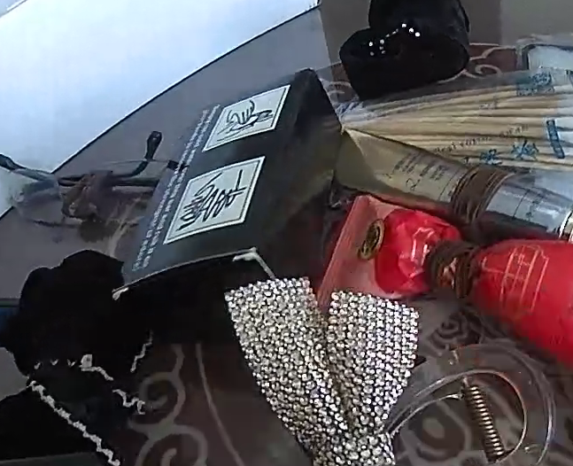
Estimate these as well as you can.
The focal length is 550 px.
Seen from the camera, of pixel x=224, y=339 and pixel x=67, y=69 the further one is pixel x=67, y=69.
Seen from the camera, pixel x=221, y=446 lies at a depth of 0.157 meters.
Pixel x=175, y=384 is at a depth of 0.178 meters.
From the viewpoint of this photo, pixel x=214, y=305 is 0.168 meters away.
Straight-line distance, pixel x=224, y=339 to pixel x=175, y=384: 0.023 meters.
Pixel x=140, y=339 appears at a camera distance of 0.176 meters.
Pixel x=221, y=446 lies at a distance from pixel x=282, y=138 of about 0.101 meters.
